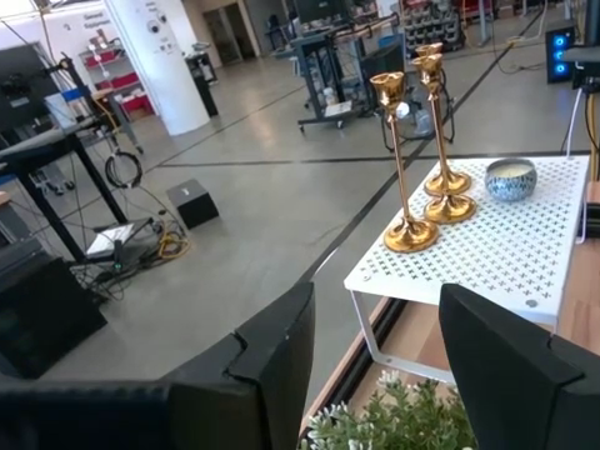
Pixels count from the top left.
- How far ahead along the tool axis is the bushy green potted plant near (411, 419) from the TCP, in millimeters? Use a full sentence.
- Counting only the direction the gripper points, the bushy green potted plant near (411, 419) is ahead of the jaw tips by 119 mm.
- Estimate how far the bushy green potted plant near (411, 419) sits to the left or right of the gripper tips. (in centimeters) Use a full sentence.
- Centering the tool tip on the bushy green potted plant near (411, 419) calls for a sideways translation of 3.7 cm to the right.
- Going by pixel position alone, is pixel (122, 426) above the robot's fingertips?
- No.
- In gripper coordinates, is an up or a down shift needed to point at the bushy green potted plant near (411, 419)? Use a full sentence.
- In the gripper frame, pointing straight at the bushy green potted plant near (411, 419) requires the gripper to move down.
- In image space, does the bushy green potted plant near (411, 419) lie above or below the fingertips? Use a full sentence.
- In the picture, the bushy green potted plant near (411, 419) is below the fingertips.
